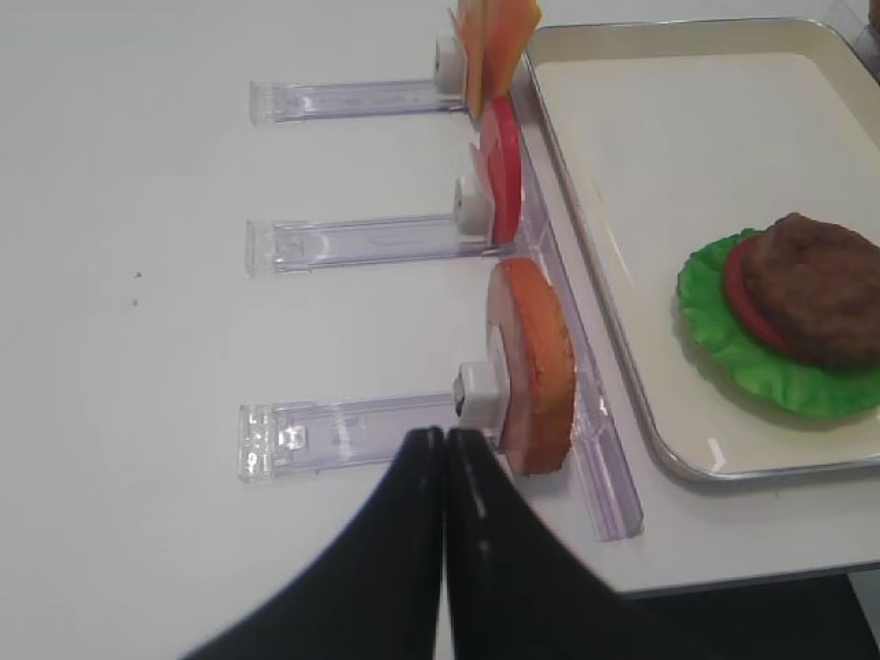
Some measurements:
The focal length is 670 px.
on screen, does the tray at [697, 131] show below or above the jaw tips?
above
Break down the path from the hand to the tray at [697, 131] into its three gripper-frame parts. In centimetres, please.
18.7 right / 0.5 up / 39.3 forward
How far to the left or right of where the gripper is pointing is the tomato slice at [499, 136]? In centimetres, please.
3.3 right
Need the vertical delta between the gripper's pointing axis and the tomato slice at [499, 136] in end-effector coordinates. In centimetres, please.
1.9 up
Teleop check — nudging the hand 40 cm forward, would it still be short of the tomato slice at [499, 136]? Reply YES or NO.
NO
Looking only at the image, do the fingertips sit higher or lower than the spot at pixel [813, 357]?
lower
